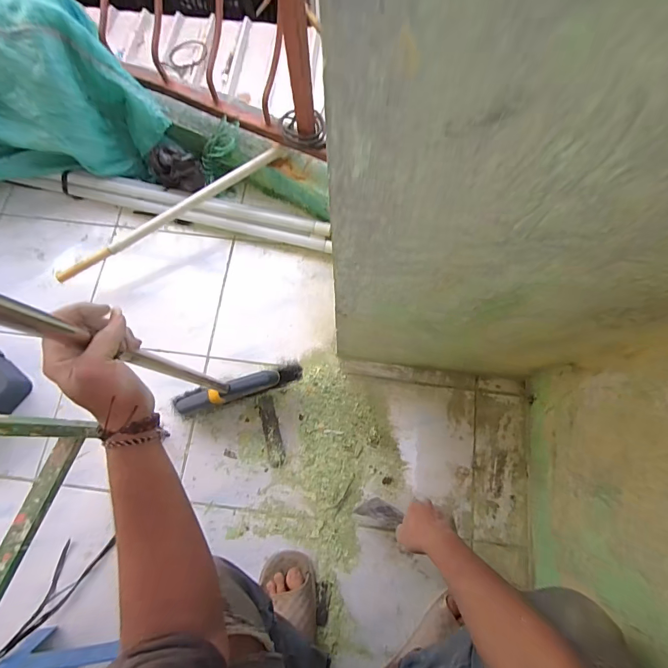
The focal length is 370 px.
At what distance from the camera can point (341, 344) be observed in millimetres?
711

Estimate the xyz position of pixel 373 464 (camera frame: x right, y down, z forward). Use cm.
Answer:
(8.4, 27.6, 77.7)

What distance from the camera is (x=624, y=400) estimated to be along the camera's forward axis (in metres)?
0.535

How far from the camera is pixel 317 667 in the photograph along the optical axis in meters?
0.612

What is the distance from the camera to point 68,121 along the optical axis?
792mm

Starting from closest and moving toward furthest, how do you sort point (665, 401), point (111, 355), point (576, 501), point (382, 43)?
point (382, 43)
point (111, 355)
point (665, 401)
point (576, 501)

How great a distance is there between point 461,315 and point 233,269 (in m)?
0.601

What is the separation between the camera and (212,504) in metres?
0.768

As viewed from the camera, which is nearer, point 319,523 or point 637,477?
point 637,477

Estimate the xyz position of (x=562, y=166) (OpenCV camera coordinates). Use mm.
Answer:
(129, -95, 207)

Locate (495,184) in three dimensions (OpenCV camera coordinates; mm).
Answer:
(100, -92, 226)

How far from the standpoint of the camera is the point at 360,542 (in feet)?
2.468

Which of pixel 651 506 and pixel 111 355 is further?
pixel 651 506

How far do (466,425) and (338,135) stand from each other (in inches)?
28.64

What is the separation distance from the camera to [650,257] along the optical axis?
0.294 meters

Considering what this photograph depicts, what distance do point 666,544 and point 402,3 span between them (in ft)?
2.070

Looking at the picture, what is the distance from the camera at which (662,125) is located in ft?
0.580

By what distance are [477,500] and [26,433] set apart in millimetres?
814

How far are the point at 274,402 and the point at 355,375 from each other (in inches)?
7.43

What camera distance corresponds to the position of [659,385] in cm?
47.8

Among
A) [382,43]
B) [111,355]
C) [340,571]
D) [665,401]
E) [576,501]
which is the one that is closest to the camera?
[382,43]

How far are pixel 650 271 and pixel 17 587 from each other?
3.571 feet

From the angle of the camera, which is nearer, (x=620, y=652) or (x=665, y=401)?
(x=620, y=652)
